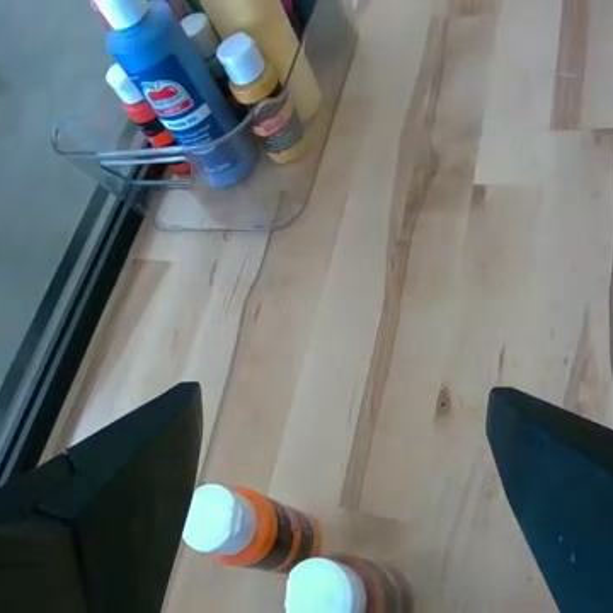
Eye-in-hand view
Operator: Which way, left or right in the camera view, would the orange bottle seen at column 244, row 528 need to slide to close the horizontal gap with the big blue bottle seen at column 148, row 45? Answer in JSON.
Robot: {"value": "left"}
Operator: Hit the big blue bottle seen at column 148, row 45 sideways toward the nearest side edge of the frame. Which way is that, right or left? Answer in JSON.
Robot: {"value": "left"}
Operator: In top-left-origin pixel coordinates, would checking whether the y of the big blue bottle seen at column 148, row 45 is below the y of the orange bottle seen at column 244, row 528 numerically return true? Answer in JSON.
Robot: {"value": "yes"}
